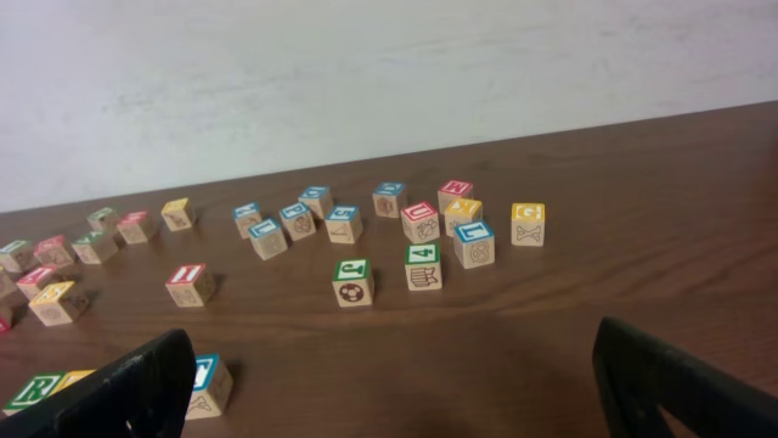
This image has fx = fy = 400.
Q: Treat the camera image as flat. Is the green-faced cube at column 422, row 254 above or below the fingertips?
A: Above.
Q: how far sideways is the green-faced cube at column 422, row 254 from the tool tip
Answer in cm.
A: Right: 3.1 centimetres.
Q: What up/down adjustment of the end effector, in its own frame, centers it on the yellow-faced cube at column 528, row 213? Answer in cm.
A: Down: 8.4 centimetres.
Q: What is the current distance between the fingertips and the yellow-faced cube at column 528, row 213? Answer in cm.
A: 32.1 centimetres.
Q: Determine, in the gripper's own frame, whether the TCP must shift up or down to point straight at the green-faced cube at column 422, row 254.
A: Down.
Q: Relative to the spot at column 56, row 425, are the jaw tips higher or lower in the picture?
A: Higher.
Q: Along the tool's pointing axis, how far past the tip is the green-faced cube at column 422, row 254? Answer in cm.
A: 23.2 centimetres.
